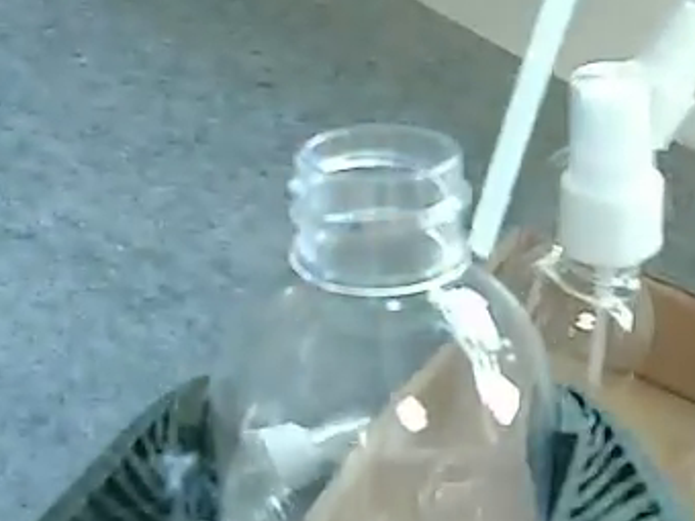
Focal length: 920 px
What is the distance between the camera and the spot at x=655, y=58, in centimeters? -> Approximately 24.2 centimeters.
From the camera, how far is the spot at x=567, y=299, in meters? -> Looks like 0.217 meters.
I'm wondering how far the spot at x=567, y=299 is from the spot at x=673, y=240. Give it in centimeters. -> Estimated: 21.7 centimeters.
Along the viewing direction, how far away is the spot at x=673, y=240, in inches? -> It's about 16.2 inches away.
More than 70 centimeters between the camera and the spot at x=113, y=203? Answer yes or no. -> no
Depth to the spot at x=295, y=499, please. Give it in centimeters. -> Roughly 11.0 centimeters.
